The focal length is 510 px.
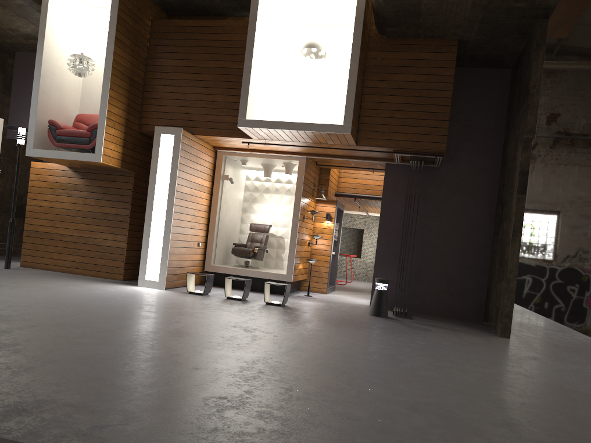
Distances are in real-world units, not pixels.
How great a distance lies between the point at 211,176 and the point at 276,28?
3.35 metres

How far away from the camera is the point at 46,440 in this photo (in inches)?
101

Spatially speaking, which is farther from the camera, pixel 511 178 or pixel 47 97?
pixel 47 97

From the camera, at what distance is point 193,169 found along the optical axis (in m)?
10.5

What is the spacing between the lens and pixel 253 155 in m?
11.3

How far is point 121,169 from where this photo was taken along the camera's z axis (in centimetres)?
1031

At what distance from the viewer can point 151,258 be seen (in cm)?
978

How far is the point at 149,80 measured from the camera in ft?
34.7

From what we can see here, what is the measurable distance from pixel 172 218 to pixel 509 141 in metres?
6.47

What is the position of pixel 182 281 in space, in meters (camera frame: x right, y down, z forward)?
(-2.30, 1.23, 10.41)

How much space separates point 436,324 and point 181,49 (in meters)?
7.25

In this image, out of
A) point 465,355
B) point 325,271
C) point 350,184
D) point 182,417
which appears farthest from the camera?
point 350,184

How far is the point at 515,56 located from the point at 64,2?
8.71 m

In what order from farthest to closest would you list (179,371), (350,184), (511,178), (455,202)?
(350,184) → (455,202) → (511,178) → (179,371)

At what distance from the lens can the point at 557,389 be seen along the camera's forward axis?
4.97 m

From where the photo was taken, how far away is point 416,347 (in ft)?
21.2

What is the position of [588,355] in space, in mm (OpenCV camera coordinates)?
(4239, 1939, 7349)

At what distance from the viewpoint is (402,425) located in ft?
11.1

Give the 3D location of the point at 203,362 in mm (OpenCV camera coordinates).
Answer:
(-821, 1249, 4513)

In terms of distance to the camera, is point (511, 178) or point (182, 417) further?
point (511, 178)

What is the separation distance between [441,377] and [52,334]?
3814 millimetres

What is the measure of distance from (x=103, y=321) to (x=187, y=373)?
7.42ft

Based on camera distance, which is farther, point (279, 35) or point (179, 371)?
point (279, 35)
